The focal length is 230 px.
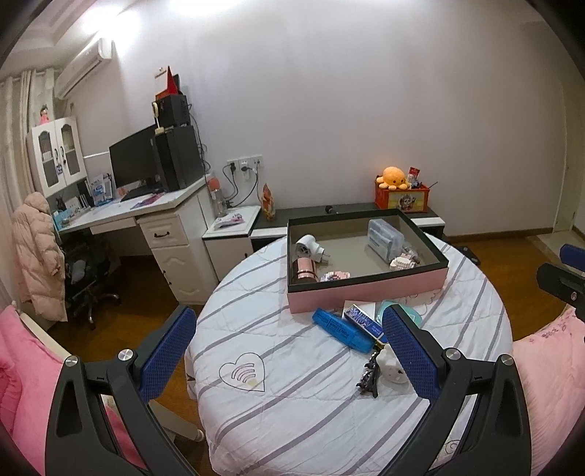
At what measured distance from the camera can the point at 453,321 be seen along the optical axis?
0.872 feet

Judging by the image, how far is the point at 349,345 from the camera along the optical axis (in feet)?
0.915

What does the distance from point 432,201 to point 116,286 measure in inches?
111.05

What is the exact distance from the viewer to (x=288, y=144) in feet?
4.422

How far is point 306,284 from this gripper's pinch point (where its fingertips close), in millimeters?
201

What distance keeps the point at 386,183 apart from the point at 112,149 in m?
1.981

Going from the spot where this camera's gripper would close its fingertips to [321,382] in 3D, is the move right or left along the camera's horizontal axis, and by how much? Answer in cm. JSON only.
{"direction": "right", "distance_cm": 4.3}

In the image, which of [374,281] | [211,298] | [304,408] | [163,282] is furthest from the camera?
[163,282]

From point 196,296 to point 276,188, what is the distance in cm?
89.2

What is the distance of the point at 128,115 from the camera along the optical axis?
1.257 meters

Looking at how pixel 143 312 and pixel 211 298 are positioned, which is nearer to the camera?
pixel 211 298

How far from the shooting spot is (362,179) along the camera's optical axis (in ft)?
4.640

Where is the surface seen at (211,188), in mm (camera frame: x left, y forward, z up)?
(494, 1390, 341)

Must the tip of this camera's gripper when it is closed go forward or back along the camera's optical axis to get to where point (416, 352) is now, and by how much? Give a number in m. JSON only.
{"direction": "back", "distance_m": 0.061}

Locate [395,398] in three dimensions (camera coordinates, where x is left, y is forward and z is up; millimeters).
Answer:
(-130, 197, -188)

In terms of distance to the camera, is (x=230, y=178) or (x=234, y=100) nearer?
(x=234, y=100)

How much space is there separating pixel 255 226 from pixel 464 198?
1.630 metres

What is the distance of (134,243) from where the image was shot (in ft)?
6.217

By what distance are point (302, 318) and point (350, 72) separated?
1.419m

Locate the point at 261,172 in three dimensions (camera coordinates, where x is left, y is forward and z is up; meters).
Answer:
(0.168, 1.450, 0.455)

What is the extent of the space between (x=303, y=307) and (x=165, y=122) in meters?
1.281

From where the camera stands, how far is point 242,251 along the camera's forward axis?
4.323 ft

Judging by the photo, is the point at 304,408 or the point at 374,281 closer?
the point at 304,408

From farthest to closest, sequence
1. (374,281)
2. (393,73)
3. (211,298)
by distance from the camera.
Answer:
(393,73) > (211,298) > (374,281)

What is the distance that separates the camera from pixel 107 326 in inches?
47.91

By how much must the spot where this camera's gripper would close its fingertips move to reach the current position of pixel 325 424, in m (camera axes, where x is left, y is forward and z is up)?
(-0.043, 0.057, -0.170)

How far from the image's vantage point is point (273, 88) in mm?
1164
